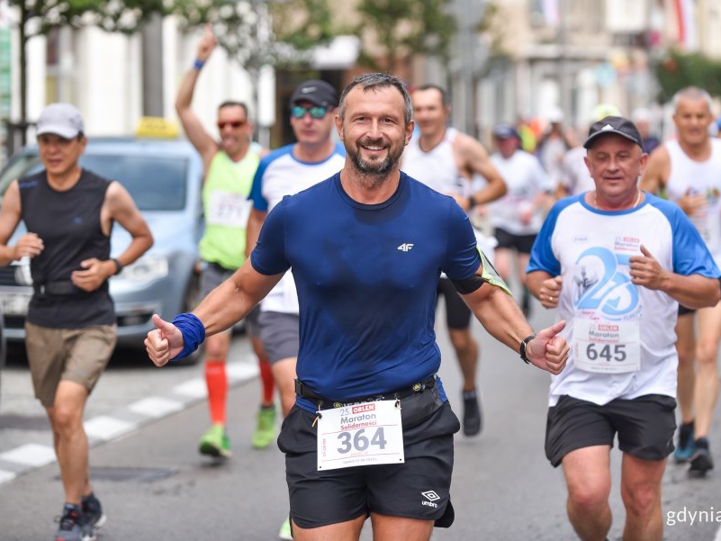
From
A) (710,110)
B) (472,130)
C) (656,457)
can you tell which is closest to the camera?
(656,457)

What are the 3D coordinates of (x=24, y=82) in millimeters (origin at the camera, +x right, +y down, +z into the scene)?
(-3470, -1945, 32000)

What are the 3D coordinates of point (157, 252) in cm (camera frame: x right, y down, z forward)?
(-161, -14, 2454)

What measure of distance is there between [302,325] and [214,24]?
3518cm

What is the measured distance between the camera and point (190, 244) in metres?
25.2

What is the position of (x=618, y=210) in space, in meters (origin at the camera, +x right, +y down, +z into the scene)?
(1.00, -0.23, 12.01)

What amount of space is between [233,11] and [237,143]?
24.4 meters

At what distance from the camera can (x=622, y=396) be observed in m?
11.9

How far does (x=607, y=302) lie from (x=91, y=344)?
3.21 m

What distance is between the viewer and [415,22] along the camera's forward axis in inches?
2690

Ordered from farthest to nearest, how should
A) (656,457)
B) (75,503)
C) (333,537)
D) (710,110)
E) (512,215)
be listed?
(512,215) → (710,110) → (75,503) → (656,457) → (333,537)

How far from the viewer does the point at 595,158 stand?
1195cm

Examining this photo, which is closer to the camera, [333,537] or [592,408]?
[333,537]

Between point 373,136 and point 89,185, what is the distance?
5.64 m

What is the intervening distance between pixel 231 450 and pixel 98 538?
4.19 m

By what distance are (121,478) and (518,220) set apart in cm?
1437

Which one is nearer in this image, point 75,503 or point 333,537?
point 333,537

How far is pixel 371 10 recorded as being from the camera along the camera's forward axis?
6833cm

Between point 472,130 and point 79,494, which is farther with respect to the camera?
point 472,130

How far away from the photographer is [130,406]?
69.9 feet

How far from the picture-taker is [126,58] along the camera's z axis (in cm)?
5772

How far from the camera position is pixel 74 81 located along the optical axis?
54.6 m

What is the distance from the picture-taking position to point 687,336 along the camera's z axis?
17.1 m
